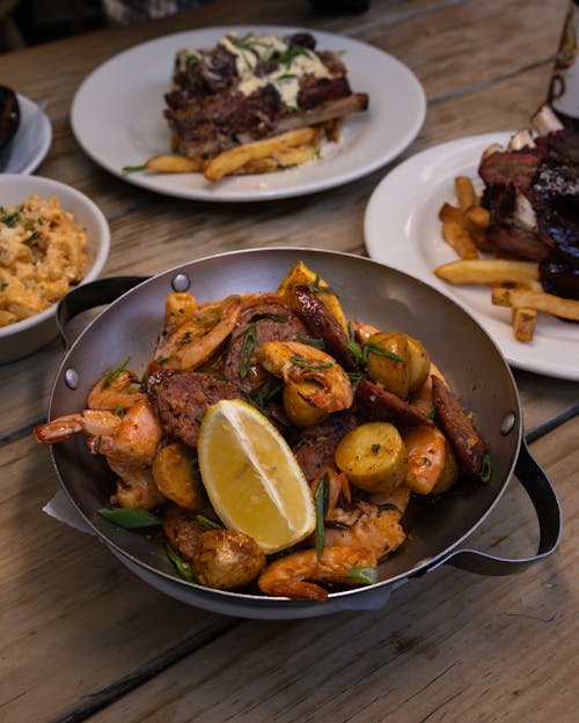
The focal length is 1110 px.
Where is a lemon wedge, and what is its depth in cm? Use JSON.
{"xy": [254, 477], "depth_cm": 52.7}
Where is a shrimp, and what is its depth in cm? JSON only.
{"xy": [319, 570], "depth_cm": 51.5}
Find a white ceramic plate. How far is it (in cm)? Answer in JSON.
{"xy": [144, 126], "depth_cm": 88.0}
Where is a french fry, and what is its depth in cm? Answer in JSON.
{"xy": [257, 152], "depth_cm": 80.8}
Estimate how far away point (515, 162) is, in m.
0.74
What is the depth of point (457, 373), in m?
0.63
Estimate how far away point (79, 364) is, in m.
0.61
